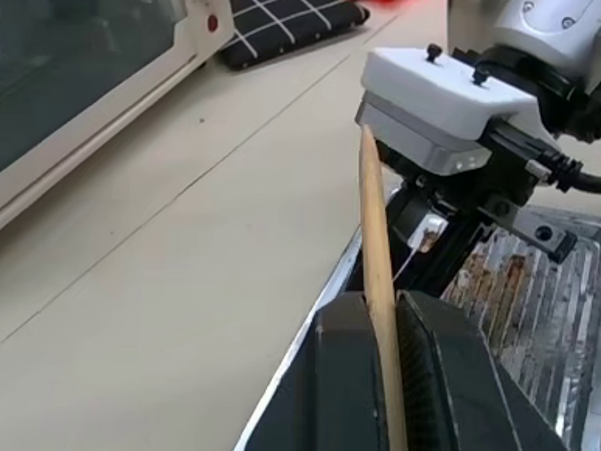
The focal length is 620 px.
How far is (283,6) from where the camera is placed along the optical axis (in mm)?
566

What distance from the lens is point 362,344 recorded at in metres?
0.074

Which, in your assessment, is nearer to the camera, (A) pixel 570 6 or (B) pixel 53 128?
(A) pixel 570 6

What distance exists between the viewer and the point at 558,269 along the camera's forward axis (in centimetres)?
30.4

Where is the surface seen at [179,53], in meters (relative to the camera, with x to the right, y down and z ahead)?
(-0.086, -0.122, 0.454)

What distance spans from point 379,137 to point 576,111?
0.294 feet

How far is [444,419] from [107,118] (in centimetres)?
38.5

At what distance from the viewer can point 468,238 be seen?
0.243m

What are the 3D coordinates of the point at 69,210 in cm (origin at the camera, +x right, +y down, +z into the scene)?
(-15.0, -0.9, 40.7)

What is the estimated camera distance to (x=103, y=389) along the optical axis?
0.290 metres

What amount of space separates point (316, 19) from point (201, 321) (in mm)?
334

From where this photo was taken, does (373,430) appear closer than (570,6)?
Yes

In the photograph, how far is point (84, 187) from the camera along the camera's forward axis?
425mm

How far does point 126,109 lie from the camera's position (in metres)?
0.427

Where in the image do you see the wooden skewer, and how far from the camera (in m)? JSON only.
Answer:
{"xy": [371, 235], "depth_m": 0.113}

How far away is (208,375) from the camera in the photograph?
28.5cm

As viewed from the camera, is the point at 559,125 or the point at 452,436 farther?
the point at 559,125

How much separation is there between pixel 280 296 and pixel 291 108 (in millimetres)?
199
